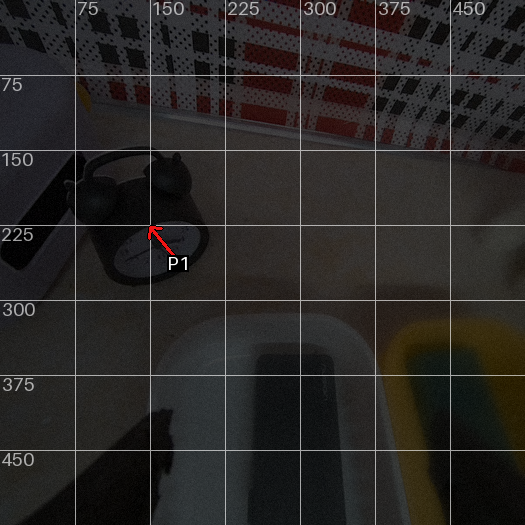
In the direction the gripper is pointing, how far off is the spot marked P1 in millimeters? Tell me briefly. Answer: The spot marked P1: 147 millimetres.
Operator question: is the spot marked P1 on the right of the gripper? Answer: No.
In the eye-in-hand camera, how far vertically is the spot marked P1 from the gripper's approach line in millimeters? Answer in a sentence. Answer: Go 7 millimetres up.
